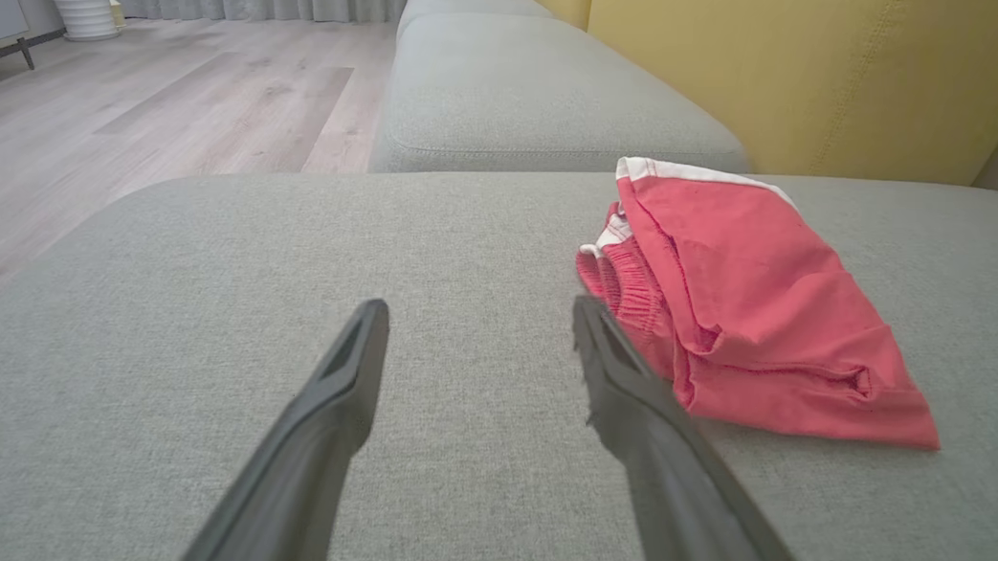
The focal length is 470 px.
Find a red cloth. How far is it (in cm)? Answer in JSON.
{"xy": [743, 311], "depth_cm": 23.1}
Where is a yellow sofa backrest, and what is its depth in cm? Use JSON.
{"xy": [854, 27], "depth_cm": 56.1}
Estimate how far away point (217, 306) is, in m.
0.28
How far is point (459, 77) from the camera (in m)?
0.79
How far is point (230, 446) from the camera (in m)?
0.21
